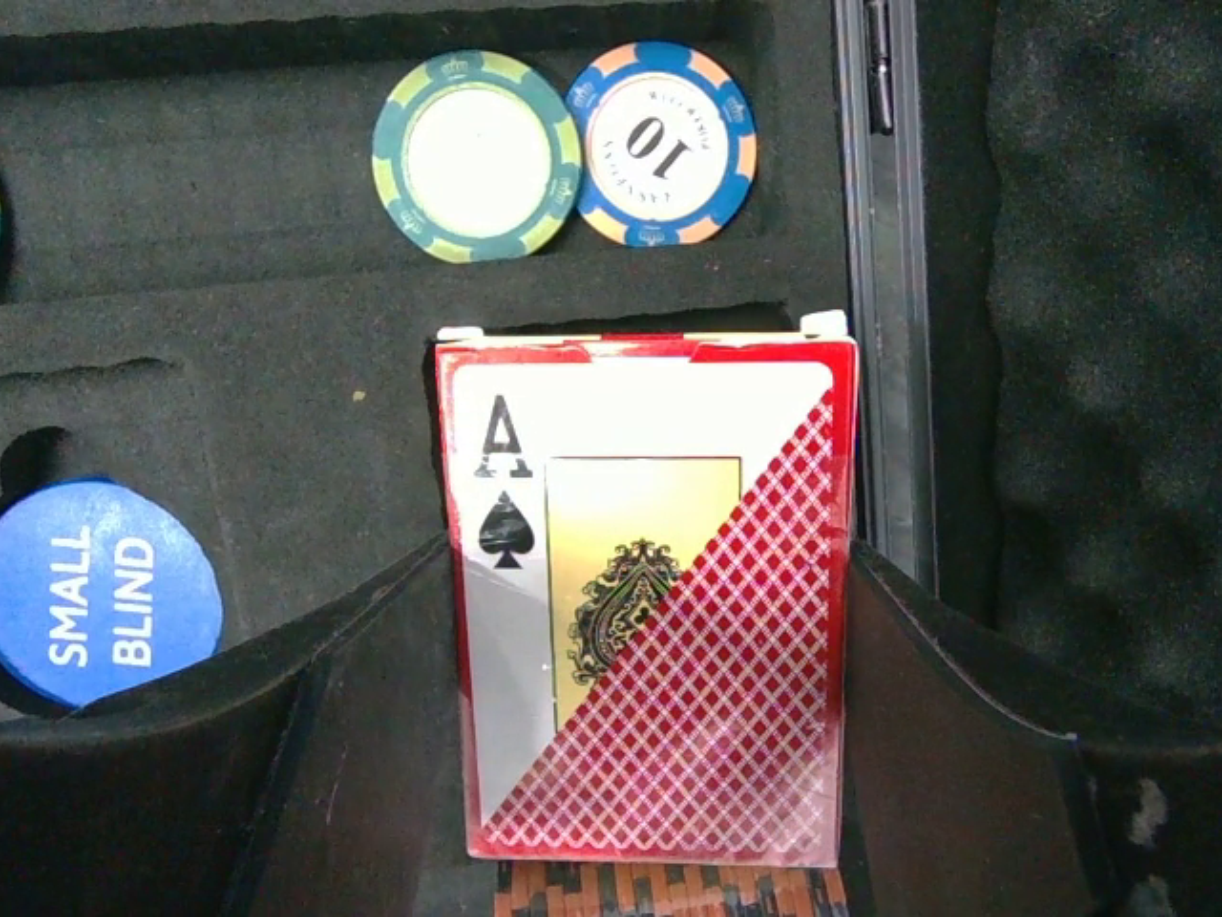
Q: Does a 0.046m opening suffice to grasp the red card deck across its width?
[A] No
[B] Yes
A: A
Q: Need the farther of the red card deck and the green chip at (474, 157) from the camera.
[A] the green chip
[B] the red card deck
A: A
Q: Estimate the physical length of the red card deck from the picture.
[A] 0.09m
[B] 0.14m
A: A
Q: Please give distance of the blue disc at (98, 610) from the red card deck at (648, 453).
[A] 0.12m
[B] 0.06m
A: A
